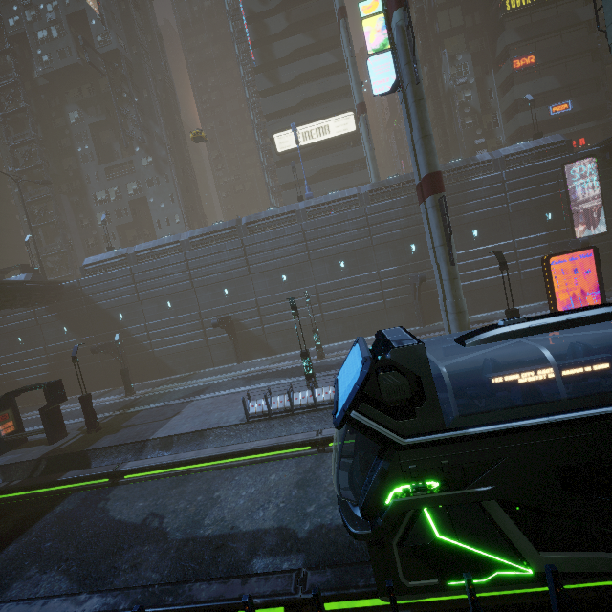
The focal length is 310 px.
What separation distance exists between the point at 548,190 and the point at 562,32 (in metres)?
22.7

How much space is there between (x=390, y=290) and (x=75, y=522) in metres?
25.7

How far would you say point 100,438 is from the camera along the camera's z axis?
18.1 m

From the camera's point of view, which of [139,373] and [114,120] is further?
[114,120]

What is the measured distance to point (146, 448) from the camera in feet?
53.1

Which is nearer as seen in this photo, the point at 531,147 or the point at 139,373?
the point at 531,147

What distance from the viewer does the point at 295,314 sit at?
1725 centimetres

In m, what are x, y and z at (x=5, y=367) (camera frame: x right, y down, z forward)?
(-33.14, 6.80, 33.72)

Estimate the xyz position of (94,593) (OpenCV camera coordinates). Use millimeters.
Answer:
(-5456, 7402, 7883)

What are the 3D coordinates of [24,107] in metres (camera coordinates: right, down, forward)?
(-39.37, -27.74, 42.78)

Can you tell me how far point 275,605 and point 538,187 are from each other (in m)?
33.1

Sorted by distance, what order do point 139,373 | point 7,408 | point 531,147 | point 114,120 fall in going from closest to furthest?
1. point 7,408
2. point 531,147
3. point 139,373
4. point 114,120

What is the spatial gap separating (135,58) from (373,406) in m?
58.5

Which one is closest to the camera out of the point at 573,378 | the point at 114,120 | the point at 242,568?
the point at 573,378

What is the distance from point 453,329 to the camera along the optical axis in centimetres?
1630

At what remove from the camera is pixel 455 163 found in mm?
27719

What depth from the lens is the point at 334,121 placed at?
38.0m

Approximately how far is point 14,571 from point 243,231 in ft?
84.3

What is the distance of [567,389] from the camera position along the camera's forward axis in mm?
6754

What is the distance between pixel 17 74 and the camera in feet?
140

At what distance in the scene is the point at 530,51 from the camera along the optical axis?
34.2 m

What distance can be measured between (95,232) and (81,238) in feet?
8.14

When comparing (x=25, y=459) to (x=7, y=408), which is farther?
(x=7, y=408)
